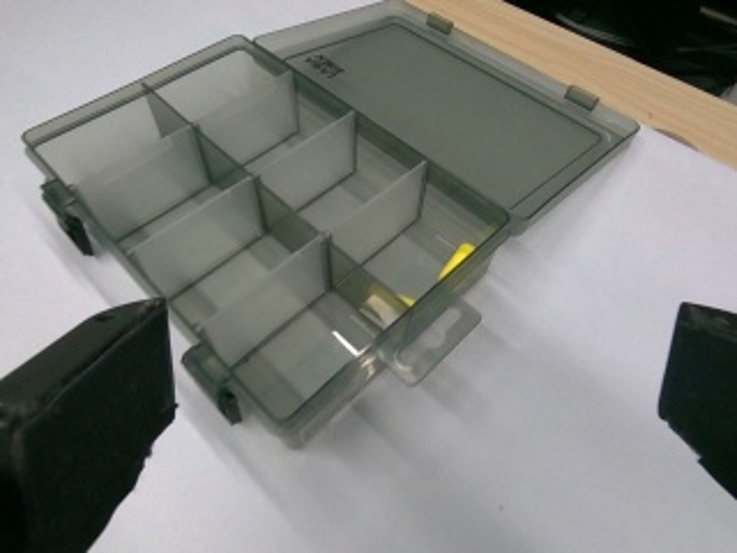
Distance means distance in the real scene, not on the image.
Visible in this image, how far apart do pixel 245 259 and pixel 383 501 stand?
129mm

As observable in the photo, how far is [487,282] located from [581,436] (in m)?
0.080

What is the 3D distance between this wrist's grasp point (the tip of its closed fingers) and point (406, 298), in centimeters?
12.5

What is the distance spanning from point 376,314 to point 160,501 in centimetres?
11.1

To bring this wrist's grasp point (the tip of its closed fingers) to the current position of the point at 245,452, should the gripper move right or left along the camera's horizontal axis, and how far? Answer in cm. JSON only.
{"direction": "left", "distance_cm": 5.7}

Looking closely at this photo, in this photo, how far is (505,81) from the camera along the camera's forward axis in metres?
0.322

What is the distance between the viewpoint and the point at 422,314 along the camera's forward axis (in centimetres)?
19.1

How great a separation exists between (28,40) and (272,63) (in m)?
0.213

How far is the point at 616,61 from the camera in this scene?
356 mm

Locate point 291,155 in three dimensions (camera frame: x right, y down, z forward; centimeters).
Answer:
(-3.6, -5.7, 23.5)

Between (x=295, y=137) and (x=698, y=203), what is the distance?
227 mm

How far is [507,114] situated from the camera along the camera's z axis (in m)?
0.305

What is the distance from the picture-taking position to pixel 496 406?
210 mm

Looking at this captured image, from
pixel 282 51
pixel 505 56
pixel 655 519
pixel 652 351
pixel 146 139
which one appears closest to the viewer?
pixel 655 519

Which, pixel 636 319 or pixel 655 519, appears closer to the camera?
pixel 655 519

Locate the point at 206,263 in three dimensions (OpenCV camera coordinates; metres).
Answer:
(-0.077, -0.006, 0.237)

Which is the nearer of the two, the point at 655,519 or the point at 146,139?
the point at 655,519

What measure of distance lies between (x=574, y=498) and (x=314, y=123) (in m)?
0.233

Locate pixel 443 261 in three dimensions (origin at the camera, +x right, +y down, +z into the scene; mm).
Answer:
(37, -7, 249)

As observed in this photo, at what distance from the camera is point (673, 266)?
0.248m

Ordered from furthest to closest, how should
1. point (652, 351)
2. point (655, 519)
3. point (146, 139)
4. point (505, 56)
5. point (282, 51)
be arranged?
point (505, 56) → point (282, 51) → point (146, 139) → point (652, 351) → point (655, 519)

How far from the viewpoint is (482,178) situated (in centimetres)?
27.4

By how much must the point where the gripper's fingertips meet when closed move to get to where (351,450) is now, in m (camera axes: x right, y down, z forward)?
(-0.015, 0.063, 0.087)

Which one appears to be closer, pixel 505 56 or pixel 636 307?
pixel 636 307

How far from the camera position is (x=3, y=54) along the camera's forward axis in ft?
1.138

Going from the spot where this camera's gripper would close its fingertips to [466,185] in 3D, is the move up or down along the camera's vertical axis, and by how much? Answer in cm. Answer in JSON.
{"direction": "up", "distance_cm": 4.7}

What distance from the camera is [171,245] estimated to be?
21.4 cm
